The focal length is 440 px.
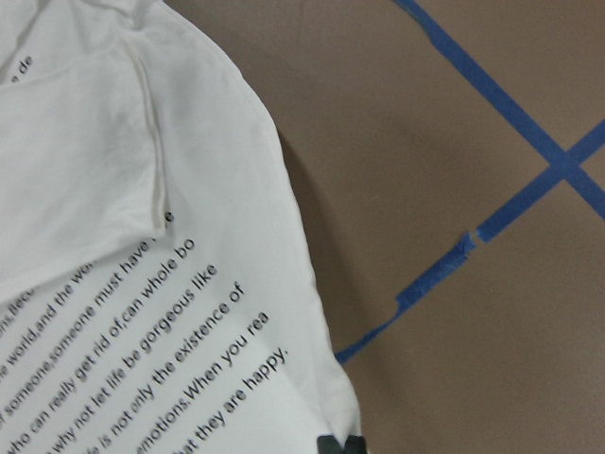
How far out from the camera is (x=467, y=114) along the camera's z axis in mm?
248

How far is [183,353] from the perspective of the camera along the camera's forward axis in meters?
0.265

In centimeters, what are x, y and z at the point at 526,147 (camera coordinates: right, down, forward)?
(12.3, -4.3, 24.1)

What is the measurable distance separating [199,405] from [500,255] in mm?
195

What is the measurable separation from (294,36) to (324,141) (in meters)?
0.069

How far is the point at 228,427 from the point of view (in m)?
0.257

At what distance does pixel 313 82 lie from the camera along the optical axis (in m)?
0.267

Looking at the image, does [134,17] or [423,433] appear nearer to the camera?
[423,433]

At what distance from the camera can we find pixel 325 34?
0.872 feet

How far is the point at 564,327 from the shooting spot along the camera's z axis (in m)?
0.236

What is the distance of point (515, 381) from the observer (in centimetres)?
24.1

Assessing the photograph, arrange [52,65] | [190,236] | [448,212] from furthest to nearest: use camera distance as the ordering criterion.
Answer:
[52,65] → [190,236] → [448,212]

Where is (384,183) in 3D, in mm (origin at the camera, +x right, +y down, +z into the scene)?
(47, -24, 256)

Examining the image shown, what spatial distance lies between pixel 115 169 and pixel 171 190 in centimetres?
4.2

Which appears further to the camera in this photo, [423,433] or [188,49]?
[188,49]

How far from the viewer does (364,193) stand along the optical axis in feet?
0.848

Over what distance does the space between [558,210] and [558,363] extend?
0.083 meters

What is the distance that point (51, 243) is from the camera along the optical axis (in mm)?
292

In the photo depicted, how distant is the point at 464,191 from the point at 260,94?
0.136 m

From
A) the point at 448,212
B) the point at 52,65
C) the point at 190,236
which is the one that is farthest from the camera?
the point at 52,65

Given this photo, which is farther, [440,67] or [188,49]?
[188,49]

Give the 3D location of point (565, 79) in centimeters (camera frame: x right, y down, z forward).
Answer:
(14.2, -7.9, 23.7)
